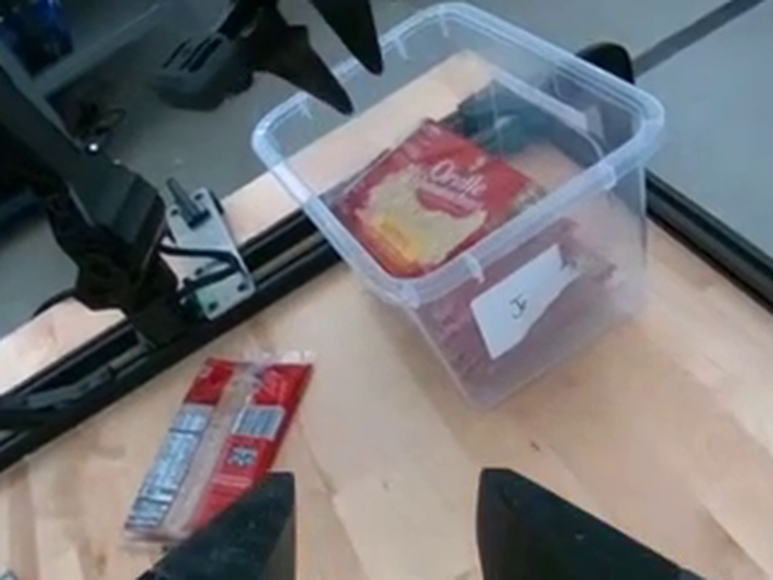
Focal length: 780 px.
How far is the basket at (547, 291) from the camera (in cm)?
45.3
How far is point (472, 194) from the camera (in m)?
0.500
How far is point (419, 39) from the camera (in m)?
0.577
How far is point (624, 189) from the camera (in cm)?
43.1
